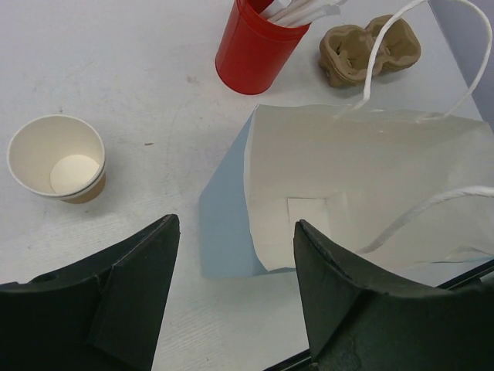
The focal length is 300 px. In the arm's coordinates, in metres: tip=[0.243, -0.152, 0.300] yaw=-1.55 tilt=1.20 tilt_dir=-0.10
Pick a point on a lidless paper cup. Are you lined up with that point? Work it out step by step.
Lidless paper cup: pixel (58, 158)
Spot straight below the gripper: (179, 259)
Error right in the image ≈ -0.161 m
Error up in the image ≈ 0.115 m
Image right, in the arm's axes = (cos(yaw), sin(yaw)) = (cos(-1.55), sin(-1.55)) = (0.021, -1.000)
Image up, in the arm's axes = (-sin(yaw), cos(yaw)) = (1.000, 0.021)
Move = error right * image right + error up * image up = -0.161 * (0.021, -1.000) + 0.115 * (1.000, 0.021) = (0.112, 0.163) m
Target = tip + move = (0.243, -0.152) + (0.112, 0.163) = (0.355, 0.011) m
Length of the move = sqrt(0.112^2 + 0.163^2) = 0.198 m
Lined up (within 0.02 m)? 0.198 >= 0.02, so no
